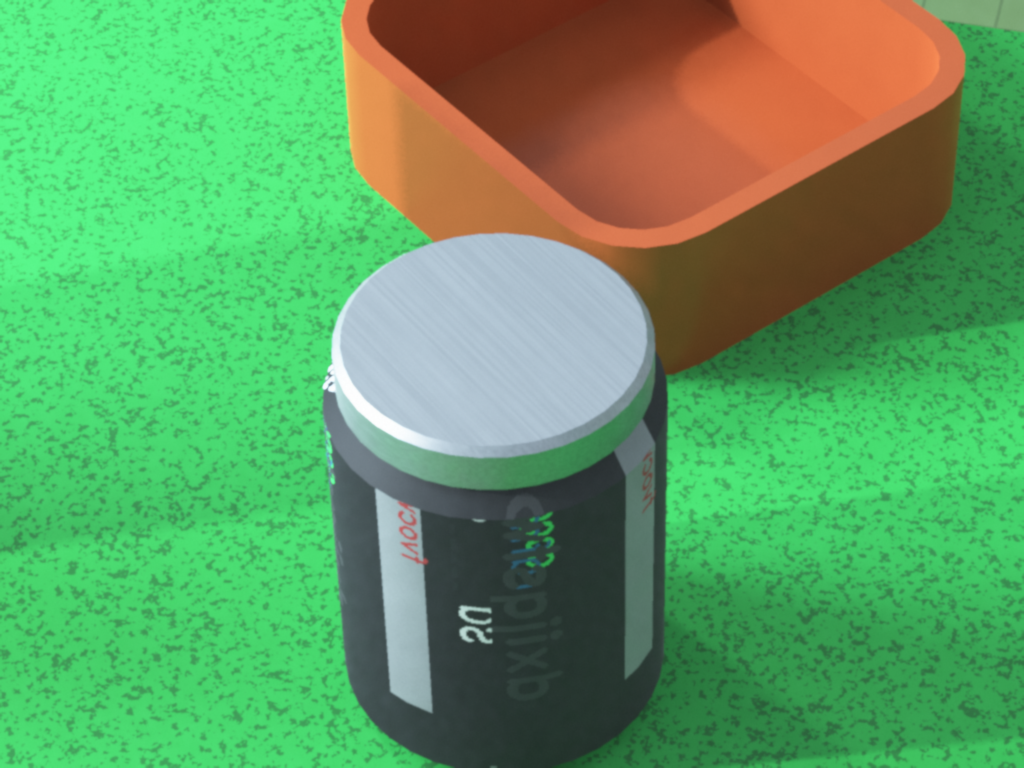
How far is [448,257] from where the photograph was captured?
0.81 m

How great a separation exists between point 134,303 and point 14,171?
0.251 feet

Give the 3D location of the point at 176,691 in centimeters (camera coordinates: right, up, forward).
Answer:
(-9.1, -8.3, 87.1)

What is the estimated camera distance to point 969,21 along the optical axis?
80.39 inches

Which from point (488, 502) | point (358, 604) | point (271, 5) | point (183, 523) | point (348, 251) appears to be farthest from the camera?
point (271, 5)

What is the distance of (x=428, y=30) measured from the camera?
3.382 feet

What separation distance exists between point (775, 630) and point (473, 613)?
0.12 metres

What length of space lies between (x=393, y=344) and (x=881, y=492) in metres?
0.19

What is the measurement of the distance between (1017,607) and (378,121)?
25.4cm

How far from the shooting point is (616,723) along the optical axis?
33.28 inches

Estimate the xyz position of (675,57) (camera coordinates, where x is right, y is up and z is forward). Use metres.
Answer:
(0.054, 0.107, 1.057)

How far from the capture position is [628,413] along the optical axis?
0.78 metres

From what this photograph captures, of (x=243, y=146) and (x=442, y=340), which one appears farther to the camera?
(x=243, y=146)

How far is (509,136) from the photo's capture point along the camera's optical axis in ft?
3.38

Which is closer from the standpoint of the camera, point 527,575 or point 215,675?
point 527,575

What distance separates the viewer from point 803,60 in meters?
1.05

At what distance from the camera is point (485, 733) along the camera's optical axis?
0.83 m
